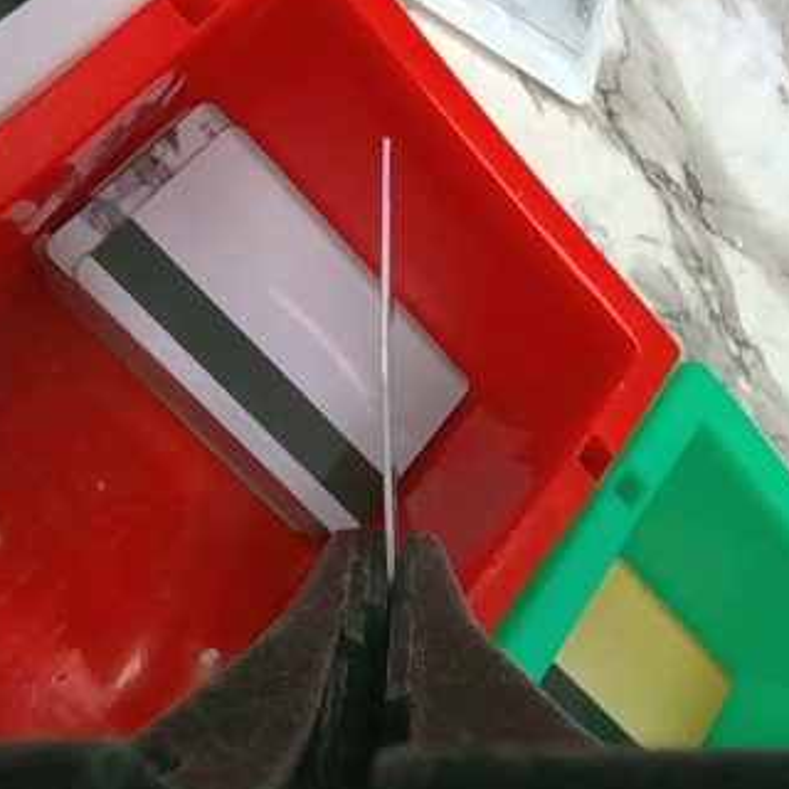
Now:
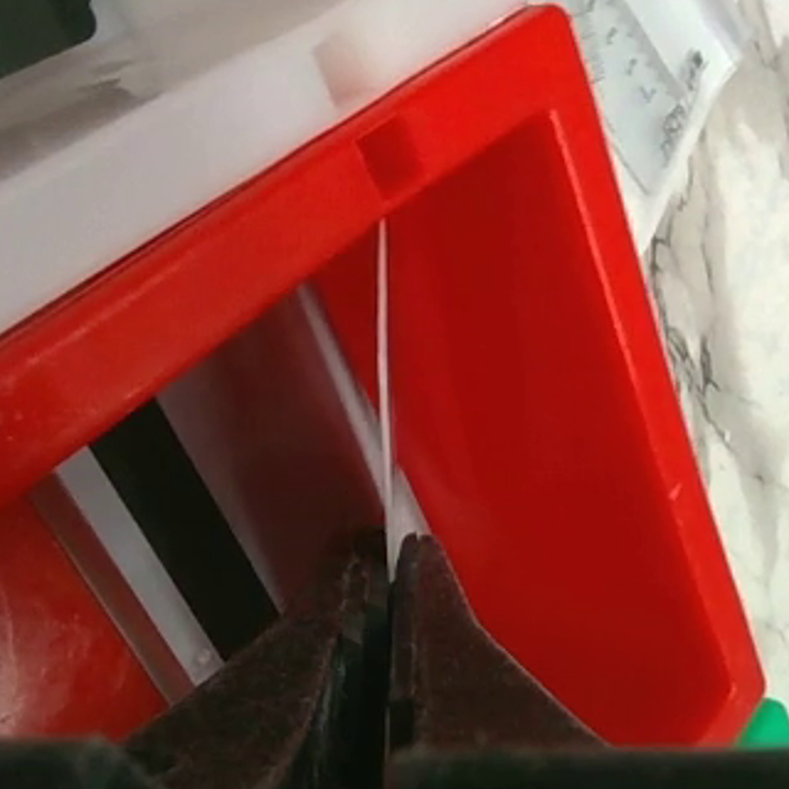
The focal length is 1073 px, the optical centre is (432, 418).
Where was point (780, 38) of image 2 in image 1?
out of view
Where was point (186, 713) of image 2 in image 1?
on the gripper
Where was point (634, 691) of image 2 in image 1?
[578, 381]
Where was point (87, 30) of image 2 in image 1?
hidden
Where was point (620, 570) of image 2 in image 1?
[522, 281]
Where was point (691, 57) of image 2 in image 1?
out of view
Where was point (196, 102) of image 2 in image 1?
out of view
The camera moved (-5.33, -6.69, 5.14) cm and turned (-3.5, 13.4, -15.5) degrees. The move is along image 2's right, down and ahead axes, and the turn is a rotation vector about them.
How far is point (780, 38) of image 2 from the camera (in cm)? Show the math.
In image 1: out of view, so can't triangulate
Estimated depth ≈ 31.2 cm
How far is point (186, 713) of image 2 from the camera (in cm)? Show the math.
In image 1: it moves with the camera, so can't triangulate
Estimated depth ≈ 8.4 cm
